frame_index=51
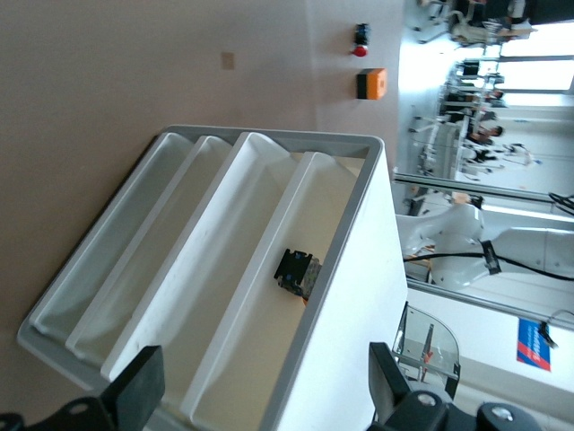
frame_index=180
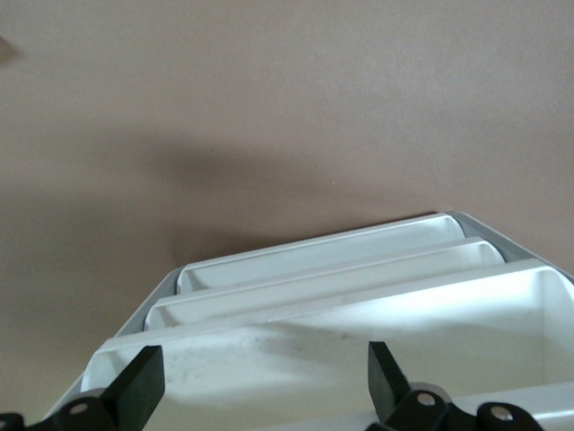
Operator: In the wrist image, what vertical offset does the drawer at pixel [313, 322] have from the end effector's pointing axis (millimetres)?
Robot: up 5
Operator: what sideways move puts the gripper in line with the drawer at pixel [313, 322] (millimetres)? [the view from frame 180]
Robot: right 23
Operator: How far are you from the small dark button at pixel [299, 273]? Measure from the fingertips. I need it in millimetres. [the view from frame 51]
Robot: 155
